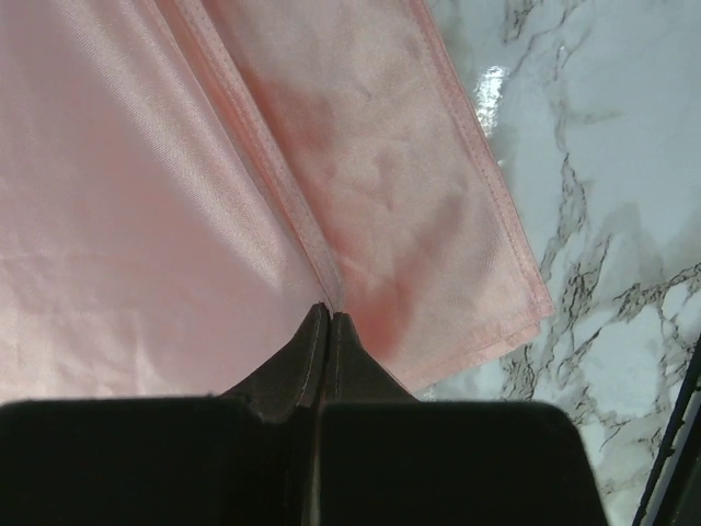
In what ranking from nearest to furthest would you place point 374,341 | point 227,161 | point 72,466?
1. point 72,466
2. point 227,161
3. point 374,341

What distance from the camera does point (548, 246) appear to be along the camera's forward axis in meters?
0.186

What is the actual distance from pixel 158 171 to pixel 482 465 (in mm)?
166

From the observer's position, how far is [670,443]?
216 mm

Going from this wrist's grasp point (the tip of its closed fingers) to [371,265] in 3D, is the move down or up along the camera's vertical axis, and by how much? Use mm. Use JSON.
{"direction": "up", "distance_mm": 20}

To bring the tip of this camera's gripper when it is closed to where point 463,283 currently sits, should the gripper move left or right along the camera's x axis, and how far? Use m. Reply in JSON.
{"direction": "right", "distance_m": 0.053}

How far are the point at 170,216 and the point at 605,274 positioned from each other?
188mm

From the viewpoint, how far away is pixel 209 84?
0.158 metres

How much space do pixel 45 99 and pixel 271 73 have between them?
8.5 centimetres

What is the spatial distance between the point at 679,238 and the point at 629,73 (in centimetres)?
7.4

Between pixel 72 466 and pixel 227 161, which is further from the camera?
pixel 227 161

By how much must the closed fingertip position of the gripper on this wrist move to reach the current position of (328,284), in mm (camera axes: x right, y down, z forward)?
(-4, -12, 30)

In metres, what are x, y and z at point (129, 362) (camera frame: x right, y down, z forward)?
(-0.101, 0.042, 0.192)

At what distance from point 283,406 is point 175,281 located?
12.6 centimetres

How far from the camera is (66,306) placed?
0.186 meters

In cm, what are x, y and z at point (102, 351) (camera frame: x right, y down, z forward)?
(-11.3, 3.7, 19.1)

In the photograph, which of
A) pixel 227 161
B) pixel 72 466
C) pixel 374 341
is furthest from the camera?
pixel 374 341

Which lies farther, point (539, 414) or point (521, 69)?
point (521, 69)

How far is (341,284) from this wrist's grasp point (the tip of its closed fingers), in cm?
3.4

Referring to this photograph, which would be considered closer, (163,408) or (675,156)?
(163,408)

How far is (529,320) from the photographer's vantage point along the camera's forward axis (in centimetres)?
19.3

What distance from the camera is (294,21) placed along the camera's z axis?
156 millimetres

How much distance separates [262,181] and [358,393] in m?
0.111

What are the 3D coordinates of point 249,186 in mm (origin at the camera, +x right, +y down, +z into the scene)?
(-41, -32, 167)

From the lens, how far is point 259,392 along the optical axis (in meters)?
0.080

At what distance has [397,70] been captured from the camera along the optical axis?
161mm

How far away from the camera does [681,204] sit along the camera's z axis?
0.182 m
